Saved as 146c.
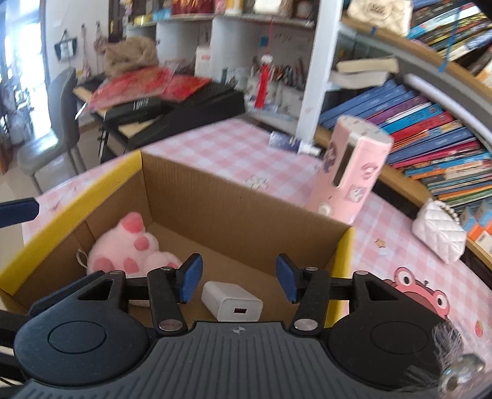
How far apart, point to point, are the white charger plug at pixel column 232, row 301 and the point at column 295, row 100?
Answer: Estimated: 63.5 centimeters.
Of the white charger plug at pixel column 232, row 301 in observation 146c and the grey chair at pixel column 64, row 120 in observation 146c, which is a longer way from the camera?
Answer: The grey chair is the more distant one.
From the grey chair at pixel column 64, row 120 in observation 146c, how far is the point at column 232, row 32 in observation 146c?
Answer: About 105.7 centimeters.
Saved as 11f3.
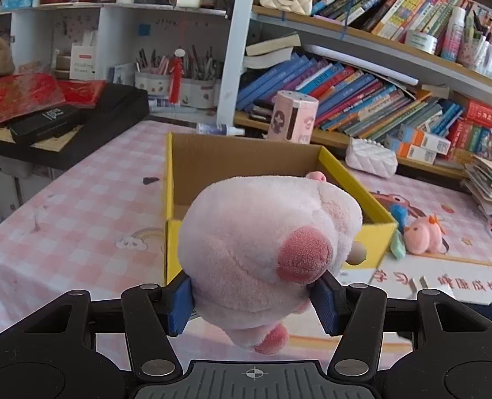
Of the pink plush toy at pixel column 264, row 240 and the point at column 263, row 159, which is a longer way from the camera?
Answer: The point at column 263, row 159 is deeper.
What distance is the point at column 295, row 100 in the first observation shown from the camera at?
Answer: Around 64.3 centimeters.
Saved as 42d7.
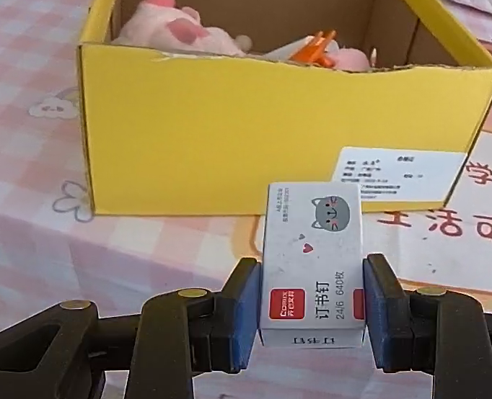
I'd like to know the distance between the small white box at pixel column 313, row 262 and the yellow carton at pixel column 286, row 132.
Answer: Around 15.8 centimeters, point to point.
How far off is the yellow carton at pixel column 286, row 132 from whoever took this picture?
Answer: The depth is 29.8 centimeters.
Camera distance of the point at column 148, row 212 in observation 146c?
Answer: Depth: 29.8 centimeters.
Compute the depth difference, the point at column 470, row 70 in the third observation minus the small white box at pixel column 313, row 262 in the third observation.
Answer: It's 13.3 centimeters deeper.
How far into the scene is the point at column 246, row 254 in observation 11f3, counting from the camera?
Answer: Roughly 11.3 centimeters.
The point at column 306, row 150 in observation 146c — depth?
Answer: That's 49.2 centimeters.
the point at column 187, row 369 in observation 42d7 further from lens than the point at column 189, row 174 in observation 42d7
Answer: no
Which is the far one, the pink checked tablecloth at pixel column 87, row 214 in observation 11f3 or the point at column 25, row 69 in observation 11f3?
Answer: The farther one is the point at column 25, row 69 in observation 11f3.
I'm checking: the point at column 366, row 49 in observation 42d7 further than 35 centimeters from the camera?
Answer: yes
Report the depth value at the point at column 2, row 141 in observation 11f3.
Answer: Roughly 57.7 centimeters.
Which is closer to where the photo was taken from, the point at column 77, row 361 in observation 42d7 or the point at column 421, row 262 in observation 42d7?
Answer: The point at column 77, row 361 in observation 42d7 is the nearer one.
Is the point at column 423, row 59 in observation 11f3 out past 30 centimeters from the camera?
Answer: yes
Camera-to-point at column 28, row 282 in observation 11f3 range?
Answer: It's roughly 32.1 centimeters from the lens.
